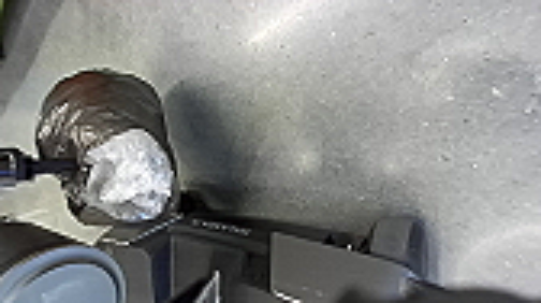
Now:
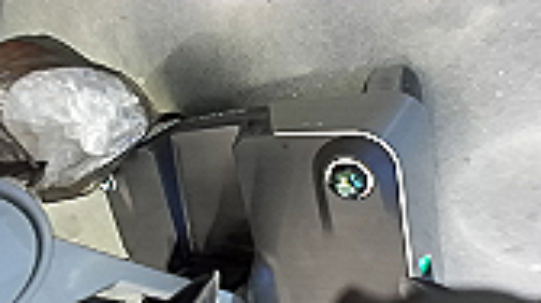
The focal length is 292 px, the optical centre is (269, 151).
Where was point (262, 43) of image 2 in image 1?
[276, 151]
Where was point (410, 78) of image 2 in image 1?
[417, 237]
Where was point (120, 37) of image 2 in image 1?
hidden
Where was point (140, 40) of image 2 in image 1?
hidden
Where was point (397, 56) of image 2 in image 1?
[407, 200]
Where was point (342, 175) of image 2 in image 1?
out of view
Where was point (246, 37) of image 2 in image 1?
[261, 142]
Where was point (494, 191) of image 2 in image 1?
out of view
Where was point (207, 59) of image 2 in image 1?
[221, 151]
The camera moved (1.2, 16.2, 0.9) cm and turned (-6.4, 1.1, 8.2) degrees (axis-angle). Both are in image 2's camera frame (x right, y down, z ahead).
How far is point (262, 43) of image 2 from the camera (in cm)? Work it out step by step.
In image 1: (276, 151)
Lens distortion: small
With the camera's turn undone = (276, 151) rotated by (6.4, -1.1, -8.2) degrees = (268, 118)
Parallax in y = 118 − 43 = 75 px
Pixels from centre = 118 − 151 = -33 px
Depth = (focal length × move down − pixels from centre × move ahead) ÷ parallax = (292 × 16.2 − (-33) × 0.9) ÷ 75 = (4730.4 − (-29.7)) ÷ 75 = 4760.1 ÷ 75 = 63.5 cm
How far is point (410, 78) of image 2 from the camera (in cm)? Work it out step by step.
In image 1: (417, 237)
Lens distortion: small
With the camera's turn undone = (417, 237) rotated by (6.4, -1.1, -8.2) degrees = (415, 181)
Parallax in y = 181 − 78 = 103 px
Pixels from centre = 181 − 151 = 30 px
Depth = (focal length × move down − pixels from centre × move ahead) ÷ parallax = (292 × 16.2 − 30 × 0.9) ÷ 103 = (4730.4 − 27) ÷ 103 = 4703.4 ÷ 103 = 45.7 cm
